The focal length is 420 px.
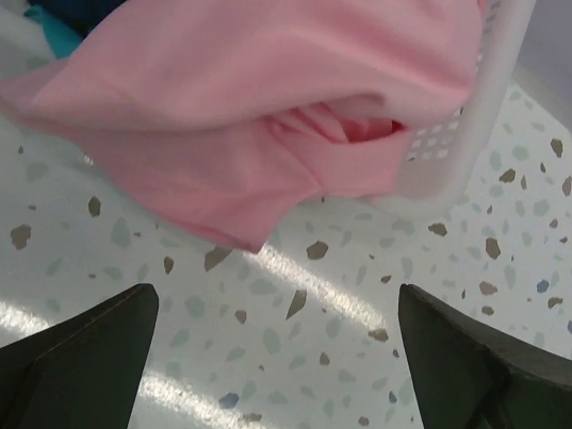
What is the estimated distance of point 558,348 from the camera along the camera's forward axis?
39.6 centimetres

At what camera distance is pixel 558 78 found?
39.0 cm

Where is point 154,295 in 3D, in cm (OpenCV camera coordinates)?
(-4.6, 2.9, 14.7)

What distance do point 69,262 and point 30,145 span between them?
0.084 m

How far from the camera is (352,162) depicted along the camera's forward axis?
20.2 cm

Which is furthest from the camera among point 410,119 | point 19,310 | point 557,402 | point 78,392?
point 19,310

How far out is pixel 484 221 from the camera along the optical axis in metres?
0.378

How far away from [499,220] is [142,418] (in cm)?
34.7

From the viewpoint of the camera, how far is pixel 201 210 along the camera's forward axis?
201 millimetres

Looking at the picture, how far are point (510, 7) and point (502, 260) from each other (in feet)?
0.720

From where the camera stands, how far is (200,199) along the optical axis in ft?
0.664

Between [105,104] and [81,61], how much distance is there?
1.5 centimetres

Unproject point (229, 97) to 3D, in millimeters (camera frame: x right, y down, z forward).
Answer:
(-21, -43, 154)

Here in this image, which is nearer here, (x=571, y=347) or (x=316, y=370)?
(x=316, y=370)

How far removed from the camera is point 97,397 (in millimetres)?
103

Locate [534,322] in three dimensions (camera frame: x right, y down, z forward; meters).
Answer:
(0.241, 0.104, 0.389)

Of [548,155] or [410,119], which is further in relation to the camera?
[548,155]

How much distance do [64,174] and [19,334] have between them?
0.371 ft

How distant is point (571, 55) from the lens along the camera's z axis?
368 millimetres

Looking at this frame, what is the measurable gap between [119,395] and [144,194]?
0.110 meters

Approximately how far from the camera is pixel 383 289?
1.148 feet

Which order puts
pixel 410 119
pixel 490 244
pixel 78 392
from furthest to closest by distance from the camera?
1. pixel 490 244
2. pixel 410 119
3. pixel 78 392

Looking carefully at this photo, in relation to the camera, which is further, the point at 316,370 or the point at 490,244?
the point at 490,244
